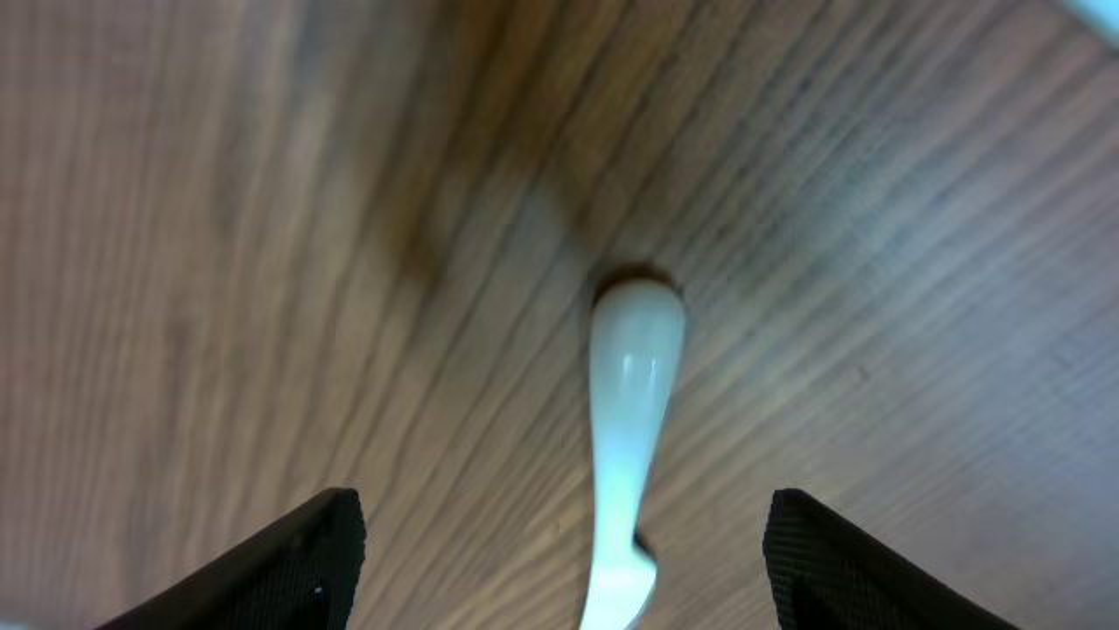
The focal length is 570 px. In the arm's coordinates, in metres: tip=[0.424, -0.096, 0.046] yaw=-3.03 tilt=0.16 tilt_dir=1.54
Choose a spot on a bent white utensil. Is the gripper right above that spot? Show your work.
Bent white utensil: at (639, 308)
Where the gripper would land: (560, 327)
Offset right in the picture ≈ 0.018 m
Offset up in the picture ≈ 0.010 m
Picture right, in the arm's axes = (cos(yaw), sin(yaw)) = (cos(-3.03), sin(-3.03)) = (-0.994, -0.111)
Picture up, in the arm's axes = (-sin(yaw), cos(yaw)) = (0.111, -0.994)
Move = offset right × picture right + offset up × picture up = 0.018 × (-0.994, -0.111) + 0.010 × (0.111, -0.994) = (-0.017, -0.012) m
Goal = tip + move = (0.424, -0.096) + (-0.017, -0.012) = (0.407, -0.108) m
Length of the move = √((-0.017)² + (-0.012)²) = 0.021 m
Lined up (within 0.02 m)? 0.021 ≥ 0.02, so no
